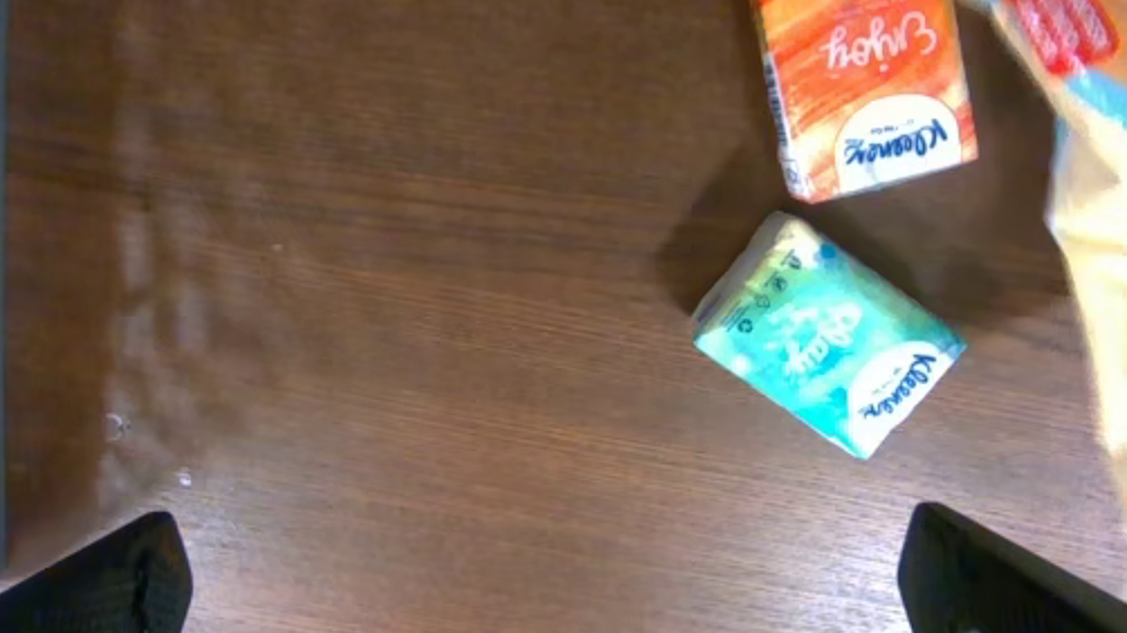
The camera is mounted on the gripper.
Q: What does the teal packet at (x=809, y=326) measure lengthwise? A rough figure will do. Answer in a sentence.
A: Judging from the image, the teal packet at (x=809, y=326) is about 76 mm long.
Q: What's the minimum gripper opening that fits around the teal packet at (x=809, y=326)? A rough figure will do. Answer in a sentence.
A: For the teal packet at (x=809, y=326), the width is 52 mm.
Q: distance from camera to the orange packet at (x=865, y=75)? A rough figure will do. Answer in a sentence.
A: Relative to the camera, the orange packet at (x=865, y=75) sits at a depth of 215 mm.
